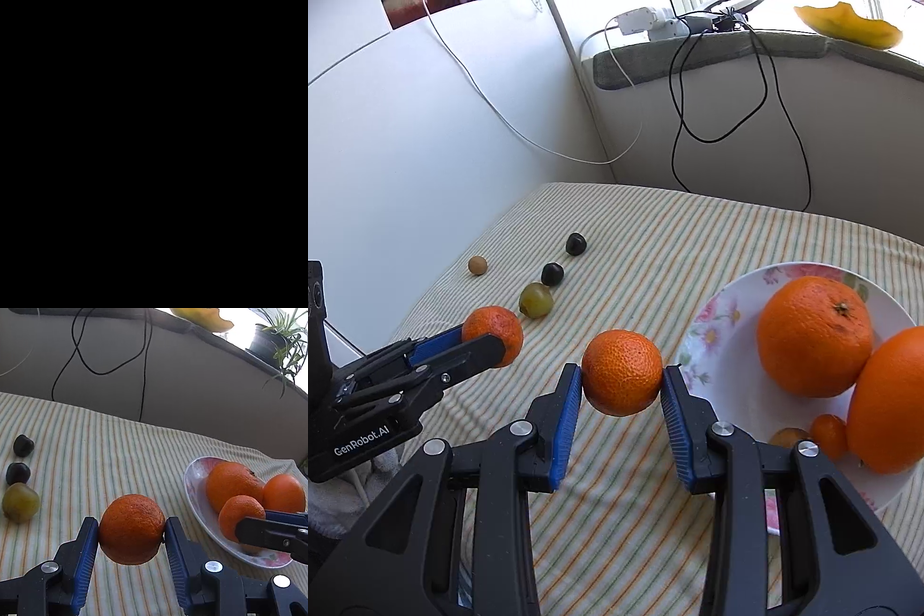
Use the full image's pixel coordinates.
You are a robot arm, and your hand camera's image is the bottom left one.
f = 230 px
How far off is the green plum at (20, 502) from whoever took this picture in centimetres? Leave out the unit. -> 16.9
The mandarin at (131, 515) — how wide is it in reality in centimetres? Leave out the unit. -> 3.2
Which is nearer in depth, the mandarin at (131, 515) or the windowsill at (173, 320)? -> mandarin
